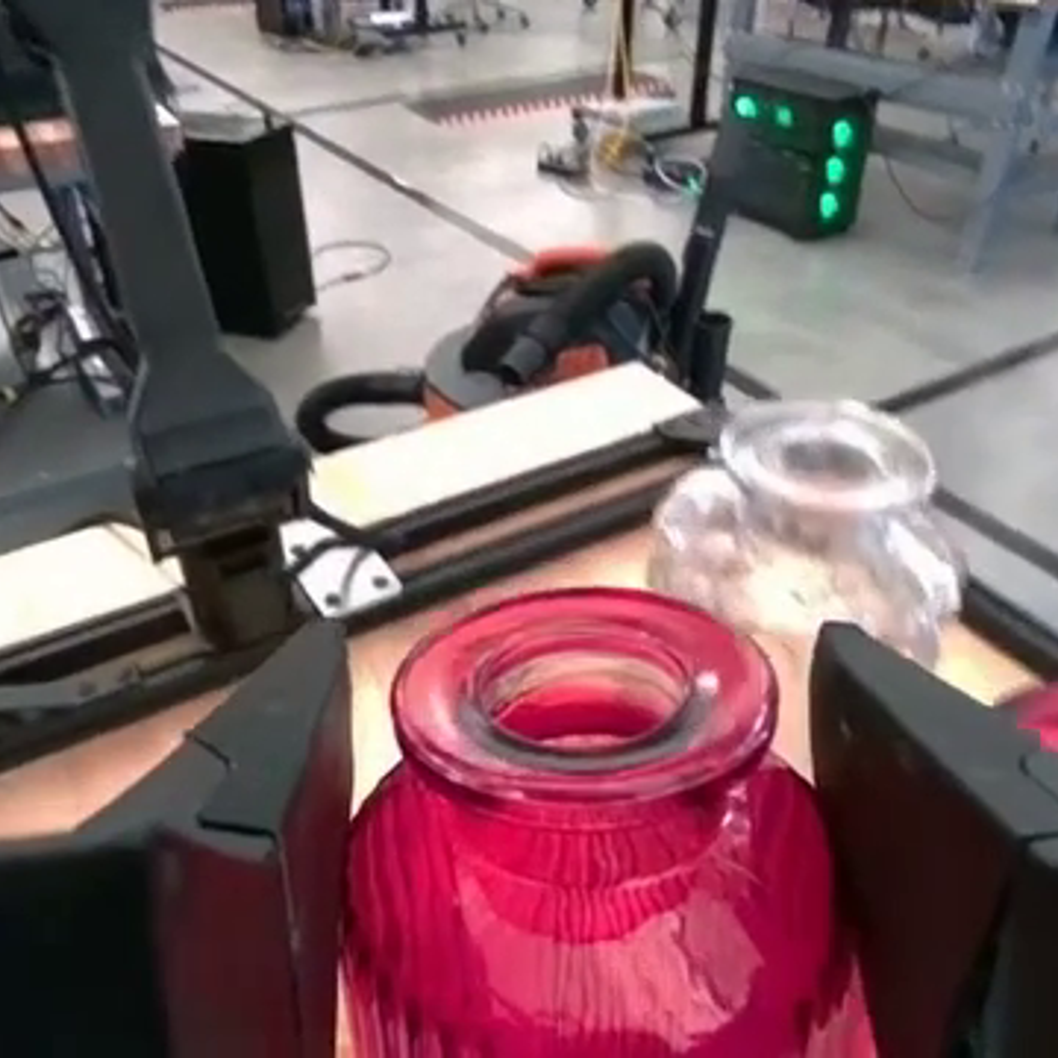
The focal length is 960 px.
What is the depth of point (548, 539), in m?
0.599
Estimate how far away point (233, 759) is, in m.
0.073
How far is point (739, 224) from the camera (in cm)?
339.4
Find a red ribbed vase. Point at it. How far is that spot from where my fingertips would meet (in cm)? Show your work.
Where the fingertips would meet: at (588, 683), depth ≈ 10.9 cm
Red ribbed vase: at (589, 836), depth ≈ 7.7 cm
Forward = object depth - fingertip depth = 7.7 - 10.9 = -3.2 cm
Right of the fingertips ≈ -0.3 cm
Down from the fingertips ≈ 0.7 cm
Total distance = sqrt(forward^2 + right^2 + down^2) = sqrt((-3.2)^2 + (-0.3)^2 + 0.7^2) = 3.3 cm
